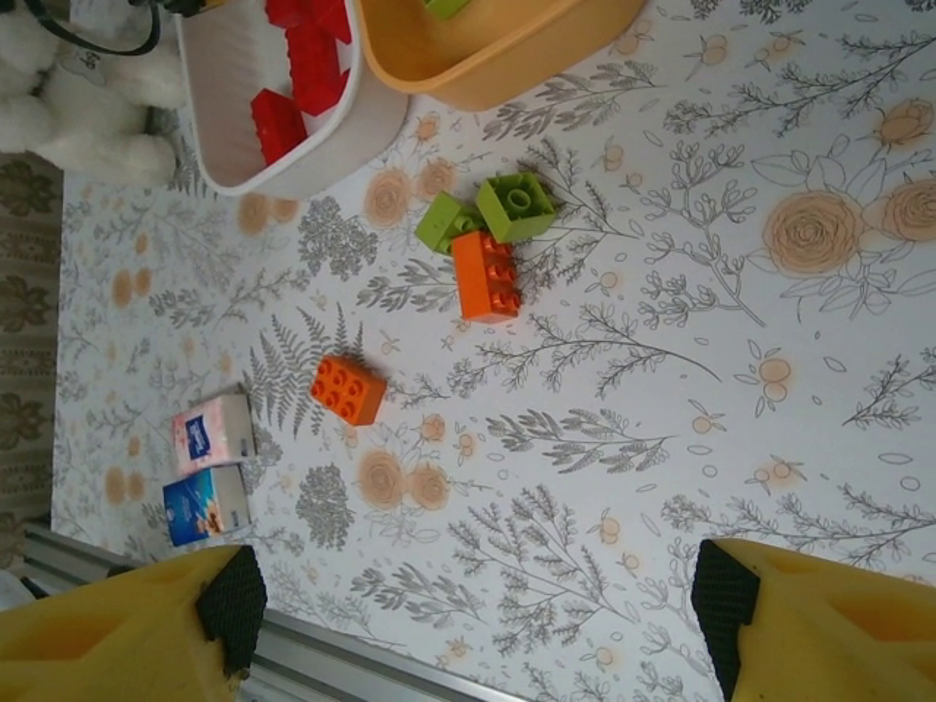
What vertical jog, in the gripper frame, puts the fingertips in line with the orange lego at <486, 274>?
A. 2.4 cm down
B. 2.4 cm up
A.
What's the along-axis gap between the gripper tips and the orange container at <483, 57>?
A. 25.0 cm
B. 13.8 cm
A.
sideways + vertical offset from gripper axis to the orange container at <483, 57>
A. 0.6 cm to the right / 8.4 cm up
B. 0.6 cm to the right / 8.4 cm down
A.
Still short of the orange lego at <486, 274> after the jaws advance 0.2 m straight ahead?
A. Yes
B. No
A.
